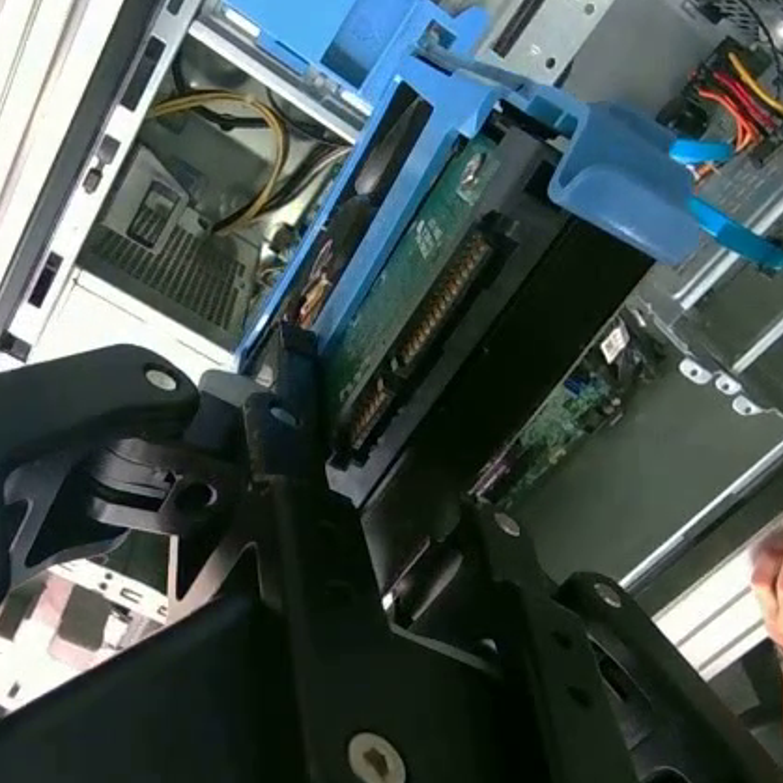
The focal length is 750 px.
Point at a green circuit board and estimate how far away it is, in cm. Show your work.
Pixel: (425, 253)
Endpoints: (335, 419), (496, 161)
Span in pixels = √((496 − 335)² + (419 − 161)²) = 304 px
True span ≈ 5.0 cm
Distance = focal length × true span / span in pixels = 750 × 5.0 / 304 = 12.3 cm
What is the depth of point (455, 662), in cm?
8.9
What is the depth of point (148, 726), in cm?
6.5
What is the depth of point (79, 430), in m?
0.092
